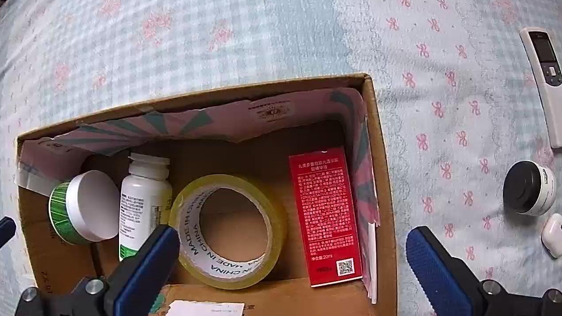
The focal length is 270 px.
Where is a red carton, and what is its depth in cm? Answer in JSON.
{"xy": [320, 176], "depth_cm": 19.4}
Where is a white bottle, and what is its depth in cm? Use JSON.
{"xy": [147, 193], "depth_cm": 20.6}
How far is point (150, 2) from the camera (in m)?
0.26
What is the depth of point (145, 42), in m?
0.26
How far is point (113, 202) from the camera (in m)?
0.22
